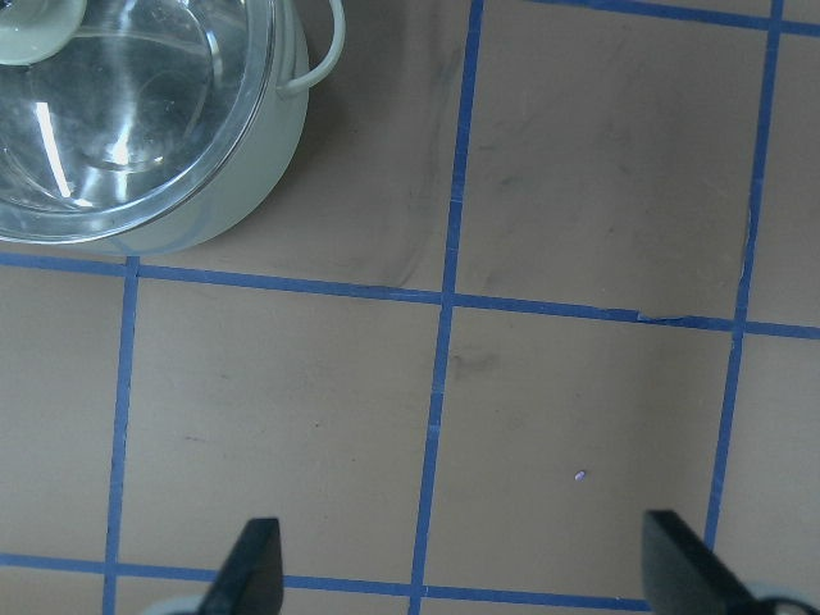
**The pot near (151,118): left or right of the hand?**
left

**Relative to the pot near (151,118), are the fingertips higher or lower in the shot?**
lower

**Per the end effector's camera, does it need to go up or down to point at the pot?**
up

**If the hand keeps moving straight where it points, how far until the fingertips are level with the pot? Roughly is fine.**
about 259 millimeters

